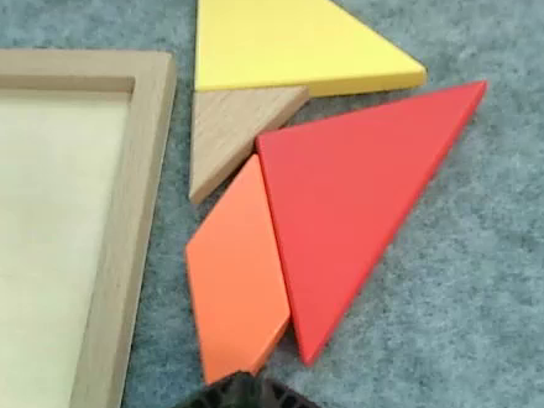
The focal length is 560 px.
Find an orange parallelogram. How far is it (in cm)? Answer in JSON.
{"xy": [239, 277], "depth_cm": 14.7}
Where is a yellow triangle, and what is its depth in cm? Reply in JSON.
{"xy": [287, 37], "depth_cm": 16.9}
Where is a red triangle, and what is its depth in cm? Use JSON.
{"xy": [349, 197], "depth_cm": 15.0}
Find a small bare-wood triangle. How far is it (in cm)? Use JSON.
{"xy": [226, 127], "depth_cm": 16.2}
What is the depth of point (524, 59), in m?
0.167
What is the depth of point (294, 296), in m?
0.143
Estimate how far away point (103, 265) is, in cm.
15.3
